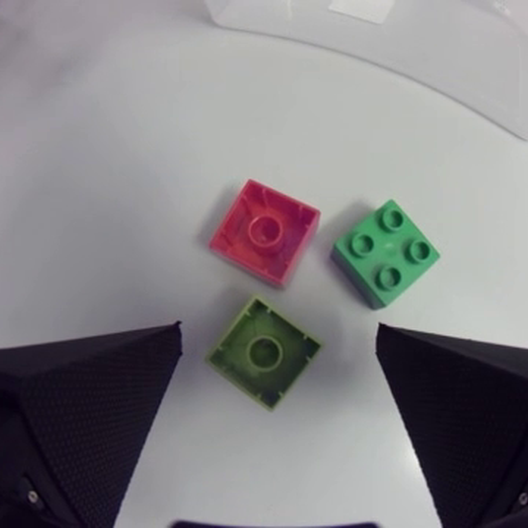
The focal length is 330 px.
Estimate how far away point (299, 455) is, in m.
0.122
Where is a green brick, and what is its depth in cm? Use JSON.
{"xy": [264, 351], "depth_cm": 11.7}
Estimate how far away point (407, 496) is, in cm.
11.3
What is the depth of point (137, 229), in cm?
15.2
